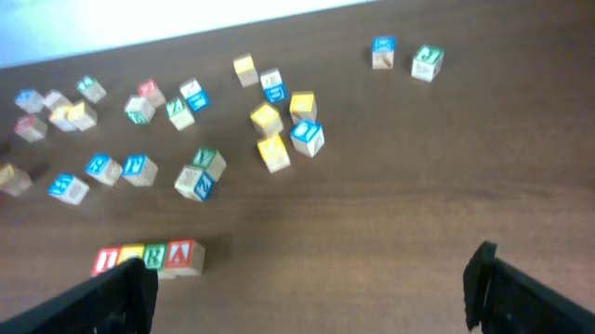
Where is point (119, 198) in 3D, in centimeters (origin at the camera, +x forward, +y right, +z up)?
(42.5, -24.9, -4.6)

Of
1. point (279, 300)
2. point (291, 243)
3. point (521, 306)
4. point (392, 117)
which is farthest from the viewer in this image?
point (392, 117)

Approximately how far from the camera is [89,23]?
2.069 feet

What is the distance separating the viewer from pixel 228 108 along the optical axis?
0.482 meters

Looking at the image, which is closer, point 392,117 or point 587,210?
point 587,210

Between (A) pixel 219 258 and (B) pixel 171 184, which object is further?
(B) pixel 171 184

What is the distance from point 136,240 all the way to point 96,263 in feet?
0.164

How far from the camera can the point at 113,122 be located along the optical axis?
52.8cm

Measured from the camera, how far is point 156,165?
0.446m

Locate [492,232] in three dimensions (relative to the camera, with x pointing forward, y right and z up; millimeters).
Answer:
(296, 195, -66)

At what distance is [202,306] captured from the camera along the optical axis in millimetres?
317

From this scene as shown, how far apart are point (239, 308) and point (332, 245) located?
0.116 meters

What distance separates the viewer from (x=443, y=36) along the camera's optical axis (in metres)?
0.469

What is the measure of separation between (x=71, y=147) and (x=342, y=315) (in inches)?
20.39

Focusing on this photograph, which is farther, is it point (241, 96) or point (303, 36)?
point (303, 36)

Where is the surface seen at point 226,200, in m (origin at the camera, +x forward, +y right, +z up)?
(0.384, -0.087, -0.045)

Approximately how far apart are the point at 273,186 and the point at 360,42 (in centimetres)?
29.8

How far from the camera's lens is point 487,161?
1.109ft

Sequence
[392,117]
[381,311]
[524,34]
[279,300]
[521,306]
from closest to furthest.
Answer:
[521,306] < [381,311] < [279,300] < [392,117] < [524,34]

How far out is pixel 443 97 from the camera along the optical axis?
0.402m

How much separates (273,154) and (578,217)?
0.317 metres

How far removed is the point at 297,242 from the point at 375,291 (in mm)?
93

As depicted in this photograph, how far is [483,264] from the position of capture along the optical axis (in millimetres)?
84
